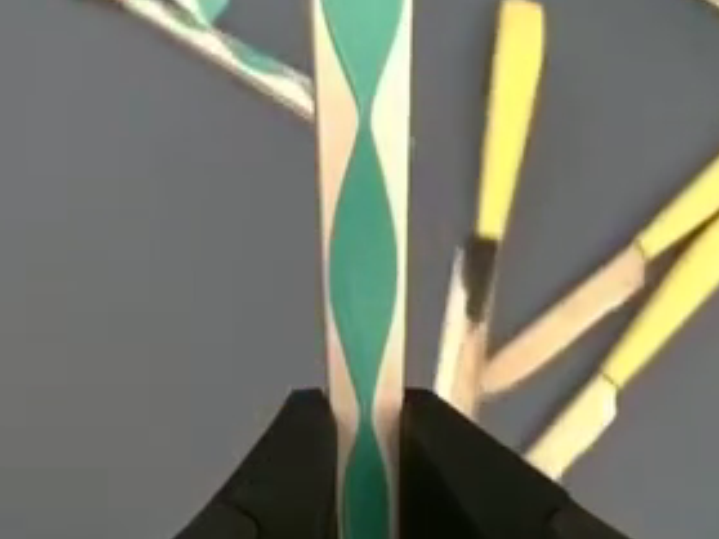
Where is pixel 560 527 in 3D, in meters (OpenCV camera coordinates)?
(0.016, 0.021, 0.070)

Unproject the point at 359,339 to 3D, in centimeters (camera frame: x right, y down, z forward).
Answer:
(0.0, 0.8, 9.1)

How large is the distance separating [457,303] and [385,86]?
0.249 m

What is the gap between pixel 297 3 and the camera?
0.331 meters

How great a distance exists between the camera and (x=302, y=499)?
7.3 centimetres

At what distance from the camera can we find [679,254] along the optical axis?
1.226 feet

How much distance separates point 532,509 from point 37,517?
218mm

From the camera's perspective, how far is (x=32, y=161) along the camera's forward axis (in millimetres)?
275

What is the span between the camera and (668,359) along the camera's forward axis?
0.361 metres

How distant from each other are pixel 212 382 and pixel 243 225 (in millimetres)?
58

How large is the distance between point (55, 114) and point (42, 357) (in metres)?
0.085

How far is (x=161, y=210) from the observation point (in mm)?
289

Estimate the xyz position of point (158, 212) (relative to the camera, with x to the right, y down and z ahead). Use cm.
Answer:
(-7.1, -2.0, 28.8)

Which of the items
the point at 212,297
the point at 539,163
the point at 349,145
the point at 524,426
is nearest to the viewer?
the point at 349,145

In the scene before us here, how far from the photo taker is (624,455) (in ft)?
1.122

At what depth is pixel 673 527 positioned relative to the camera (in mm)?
343

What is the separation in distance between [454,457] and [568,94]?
12.38 inches

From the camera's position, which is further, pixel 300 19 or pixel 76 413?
pixel 300 19

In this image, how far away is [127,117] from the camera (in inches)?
11.49

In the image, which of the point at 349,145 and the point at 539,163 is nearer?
the point at 349,145

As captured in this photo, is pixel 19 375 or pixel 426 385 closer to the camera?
pixel 19 375

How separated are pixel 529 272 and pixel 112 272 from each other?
0.544 ft

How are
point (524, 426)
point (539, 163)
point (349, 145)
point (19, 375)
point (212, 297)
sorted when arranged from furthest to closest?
point (539, 163) > point (524, 426) > point (212, 297) > point (19, 375) > point (349, 145)
